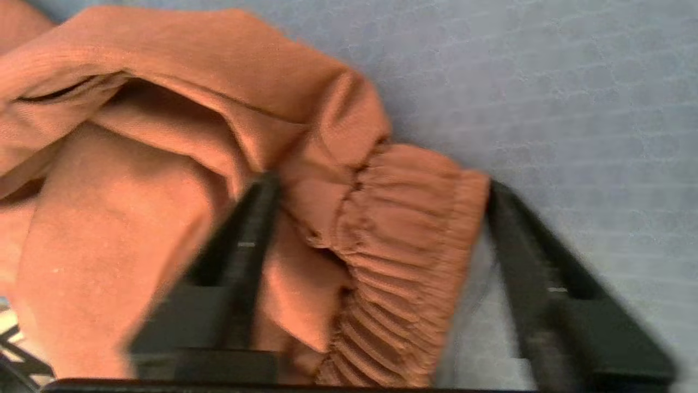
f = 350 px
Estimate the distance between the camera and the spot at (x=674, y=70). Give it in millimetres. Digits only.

98

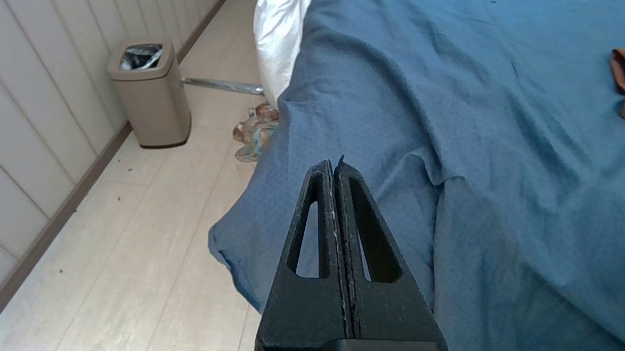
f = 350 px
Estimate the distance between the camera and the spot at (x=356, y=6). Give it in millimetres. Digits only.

581

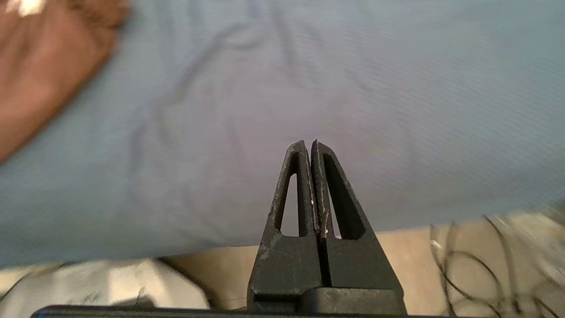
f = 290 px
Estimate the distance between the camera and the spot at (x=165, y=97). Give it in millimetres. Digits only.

393

